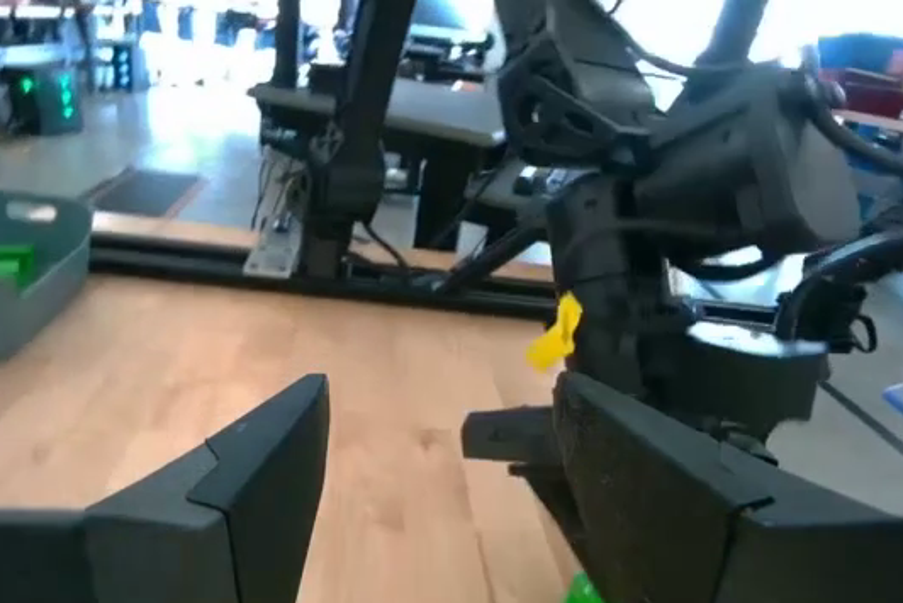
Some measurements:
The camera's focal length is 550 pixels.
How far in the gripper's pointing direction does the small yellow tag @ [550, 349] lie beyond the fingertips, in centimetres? Looks like 16.4 centimetres.
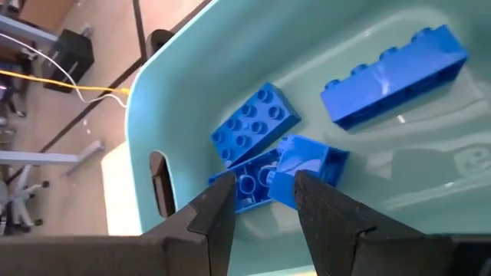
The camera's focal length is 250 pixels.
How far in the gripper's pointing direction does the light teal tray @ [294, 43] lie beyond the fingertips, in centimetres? Looks like 7.7 centimetres.
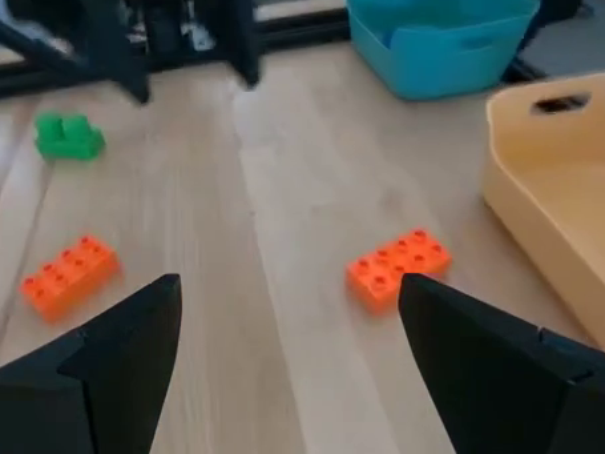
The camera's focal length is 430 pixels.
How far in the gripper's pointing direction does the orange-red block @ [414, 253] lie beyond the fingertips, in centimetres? Looks like 16.1 centimetres.
